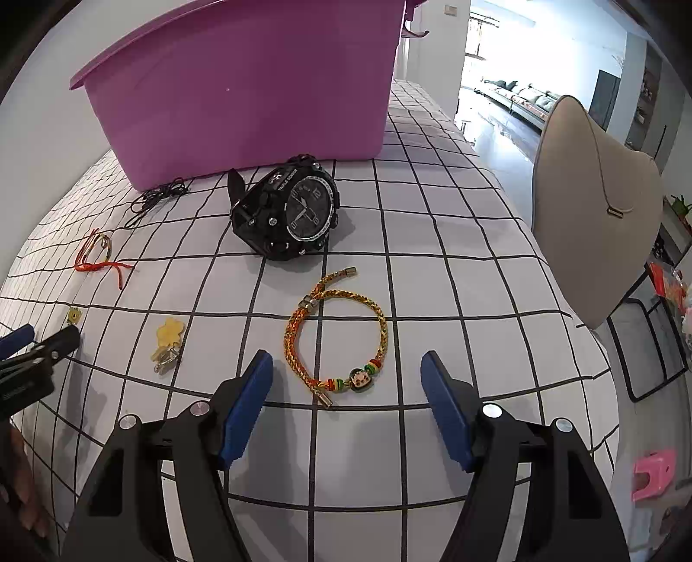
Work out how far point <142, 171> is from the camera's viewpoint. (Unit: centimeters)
20.9
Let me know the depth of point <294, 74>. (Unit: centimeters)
15.7
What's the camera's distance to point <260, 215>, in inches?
5.2
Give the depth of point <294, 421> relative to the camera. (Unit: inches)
4.2
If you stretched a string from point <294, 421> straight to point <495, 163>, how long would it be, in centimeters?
272.0
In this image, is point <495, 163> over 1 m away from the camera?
yes
